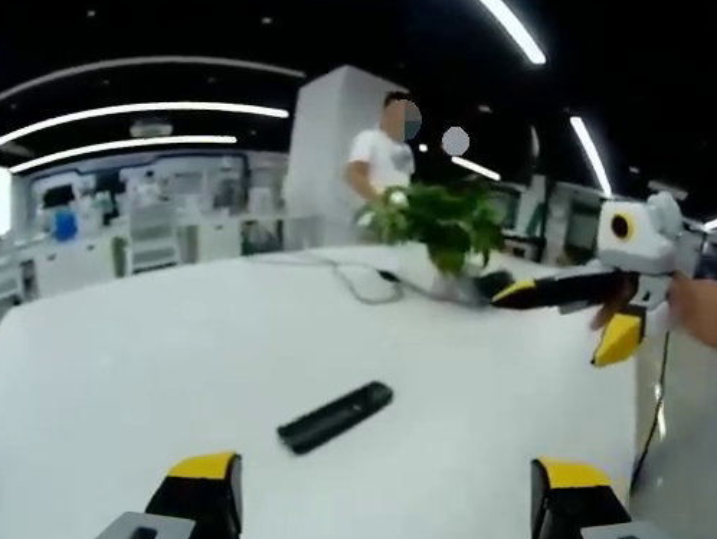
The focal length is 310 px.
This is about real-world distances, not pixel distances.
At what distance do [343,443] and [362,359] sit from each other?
0.567ft

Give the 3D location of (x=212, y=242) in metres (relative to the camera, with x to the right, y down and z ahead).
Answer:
(-1.307, -0.265, 2.516)

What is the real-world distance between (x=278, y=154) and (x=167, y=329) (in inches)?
165.22

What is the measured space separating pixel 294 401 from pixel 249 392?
0.203 feet

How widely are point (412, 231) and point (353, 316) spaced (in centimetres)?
26.6

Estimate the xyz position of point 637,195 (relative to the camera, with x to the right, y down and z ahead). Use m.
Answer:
(3.775, -1.205, 2.836)

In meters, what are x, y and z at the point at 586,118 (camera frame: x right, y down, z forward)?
(2.689, -1.980, 2.647)

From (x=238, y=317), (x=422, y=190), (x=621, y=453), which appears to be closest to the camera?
(x=621, y=453)

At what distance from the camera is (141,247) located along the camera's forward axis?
6.811 ft

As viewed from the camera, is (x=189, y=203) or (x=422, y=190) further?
(x=189, y=203)

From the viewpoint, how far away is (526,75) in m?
2.464

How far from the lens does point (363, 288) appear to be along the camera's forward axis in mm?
762

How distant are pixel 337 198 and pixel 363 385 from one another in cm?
229.6

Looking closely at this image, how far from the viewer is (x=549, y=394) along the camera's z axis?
353 mm

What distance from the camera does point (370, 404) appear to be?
33.1 centimetres

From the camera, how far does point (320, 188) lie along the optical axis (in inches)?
105.03

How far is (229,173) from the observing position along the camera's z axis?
3.884m

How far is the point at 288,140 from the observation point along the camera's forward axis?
4.244 metres

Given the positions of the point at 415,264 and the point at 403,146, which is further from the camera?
the point at 403,146

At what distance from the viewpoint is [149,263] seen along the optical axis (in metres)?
2.148

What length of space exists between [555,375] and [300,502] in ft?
1.390

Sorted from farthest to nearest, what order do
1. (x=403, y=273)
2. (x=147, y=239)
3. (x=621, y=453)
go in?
(x=147, y=239), (x=403, y=273), (x=621, y=453)

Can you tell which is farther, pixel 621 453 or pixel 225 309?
pixel 225 309
